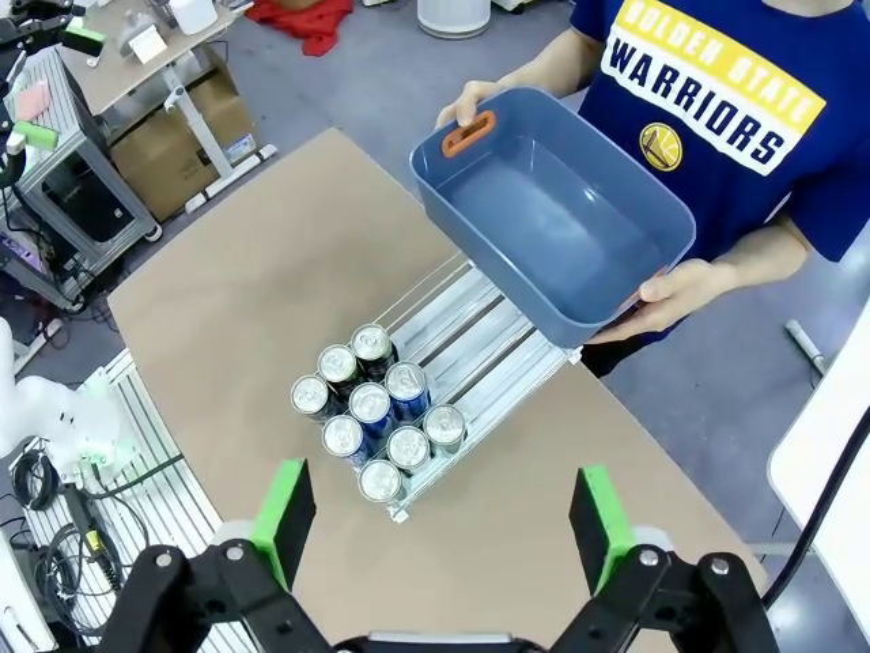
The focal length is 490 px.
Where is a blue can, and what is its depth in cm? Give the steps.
Position in the image: (405, 377)
Endpoints: (390, 398), (427, 384)
Span in pixels = sqrt((427 - 390)**2 + (398 - 384)**2) = 40 px
True span ~ 4.9 cm
Distance = focal length * true span / span in pixels = 490 * 4.9 / 40 = 60.0 cm
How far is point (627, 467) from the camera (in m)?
0.692
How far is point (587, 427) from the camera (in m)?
0.717
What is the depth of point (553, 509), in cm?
67.8
